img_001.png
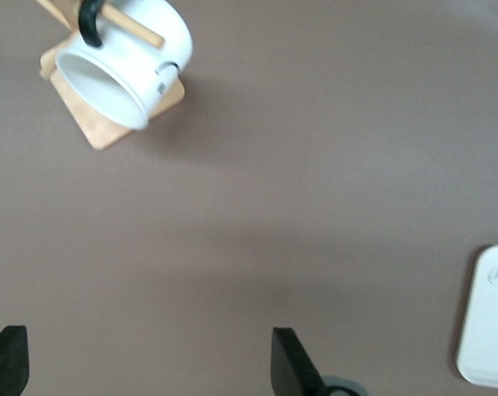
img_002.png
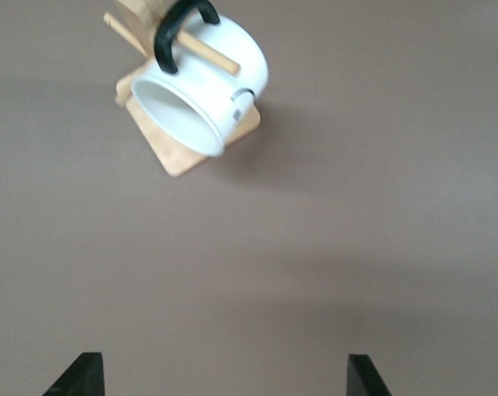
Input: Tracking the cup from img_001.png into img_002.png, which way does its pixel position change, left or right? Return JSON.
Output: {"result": "right"}
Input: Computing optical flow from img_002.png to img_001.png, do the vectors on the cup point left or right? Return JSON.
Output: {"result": "left"}
